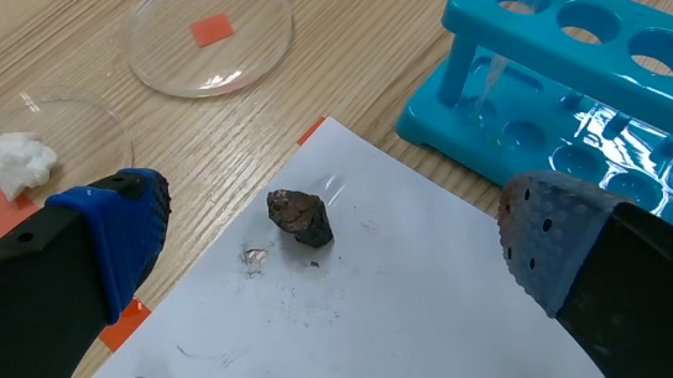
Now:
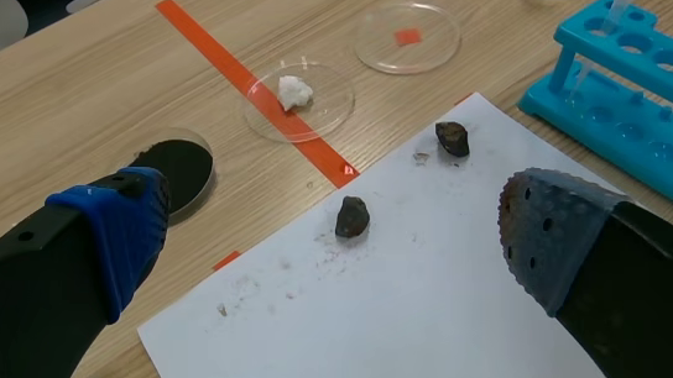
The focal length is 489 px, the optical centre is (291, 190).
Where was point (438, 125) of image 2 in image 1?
[272, 201]
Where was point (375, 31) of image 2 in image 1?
[160, 26]
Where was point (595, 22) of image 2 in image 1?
out of view
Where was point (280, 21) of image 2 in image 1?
[6, 26]
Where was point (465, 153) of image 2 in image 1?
[326, 240]
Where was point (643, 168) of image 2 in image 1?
hidden
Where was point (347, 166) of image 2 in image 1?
hidden
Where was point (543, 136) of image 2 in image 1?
[444, 181]
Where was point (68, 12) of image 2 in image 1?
out of view
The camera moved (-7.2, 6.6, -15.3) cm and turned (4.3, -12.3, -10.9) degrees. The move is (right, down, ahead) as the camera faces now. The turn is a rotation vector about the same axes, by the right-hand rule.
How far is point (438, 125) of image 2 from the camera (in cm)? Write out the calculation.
Same point in image 1: (272, 201)
Lens distortion: small
Corrected for the turn = (272, 201) rotated by (-4.3, 12.3, 10.9) degrees = (372, 244)
Disparity in y = 244 - 125 = 119 px
Pixels from centre = 244 - 190 = 54 px
Depth = (focal length × move down - pixels from centre × move ahead) / disparity = (489 × 6.6 - 54 × (-15.3)) / 119 = (3227.4 - (-826.2)) / 119 = 4053.6 / 119 = 34.1 cm
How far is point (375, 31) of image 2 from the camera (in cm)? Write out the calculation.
Same point in image 1: (160, 26)
Lens distortion: small
Corrected for the turn = (160, 26) rotated by (-4.3, 12.3, 10.9) degrees = (297, 59)
Disparity in x = 297 - 375 = -78 px
Pixels from centre = 297 - 291 = 6 px
Depth = (focal length × move right - pixels from centre × move ahead) / disparity = (489 × (-7.2) - 6 × (-15.3)) / (-78) = (-3520.8 - (-91.8)) / (-78) = -3429 / (-78) = 44.0 cm
